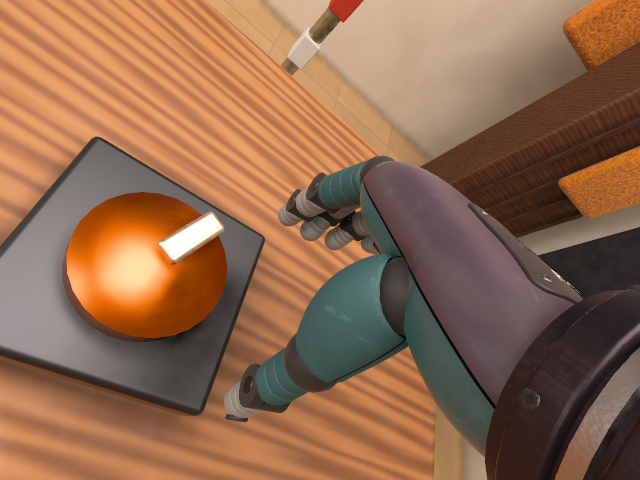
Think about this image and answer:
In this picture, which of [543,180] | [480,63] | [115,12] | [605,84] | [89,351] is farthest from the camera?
[480,63]

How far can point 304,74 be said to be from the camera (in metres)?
1.77

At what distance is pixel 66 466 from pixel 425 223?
23.5 centimetres

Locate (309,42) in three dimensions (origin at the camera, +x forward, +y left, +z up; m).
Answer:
(0.969, 0.028, 0.526)

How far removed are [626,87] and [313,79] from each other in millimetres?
1237

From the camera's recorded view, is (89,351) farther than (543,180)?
No

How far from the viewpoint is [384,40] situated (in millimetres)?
1774

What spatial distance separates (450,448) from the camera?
155.6cm

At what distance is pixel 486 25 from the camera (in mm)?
1629

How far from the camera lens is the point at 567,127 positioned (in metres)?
1.25

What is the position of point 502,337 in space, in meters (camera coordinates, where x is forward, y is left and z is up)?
(0.072, -0.036, -0.019)

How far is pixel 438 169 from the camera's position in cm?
168.6

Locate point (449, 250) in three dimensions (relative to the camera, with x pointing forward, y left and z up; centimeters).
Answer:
(9.0, -3.2, -0.3)

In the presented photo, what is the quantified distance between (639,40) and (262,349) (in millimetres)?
1724

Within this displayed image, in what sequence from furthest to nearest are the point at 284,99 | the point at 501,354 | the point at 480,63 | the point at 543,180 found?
the point at 480,63 > the point at 543,180 > the point at 284,99 > the point at 501,354

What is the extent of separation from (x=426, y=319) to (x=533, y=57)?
6.797ft

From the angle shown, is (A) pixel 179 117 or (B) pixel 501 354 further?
(A) pixel 179 117

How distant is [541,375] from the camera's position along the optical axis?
6.0 cm

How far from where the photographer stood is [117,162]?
0.793 ft

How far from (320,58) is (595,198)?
140.9 cm

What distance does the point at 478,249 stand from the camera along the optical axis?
0.290 ft

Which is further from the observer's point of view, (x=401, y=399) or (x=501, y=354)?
(x=401, y=399)

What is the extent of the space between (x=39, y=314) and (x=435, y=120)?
7.123ft
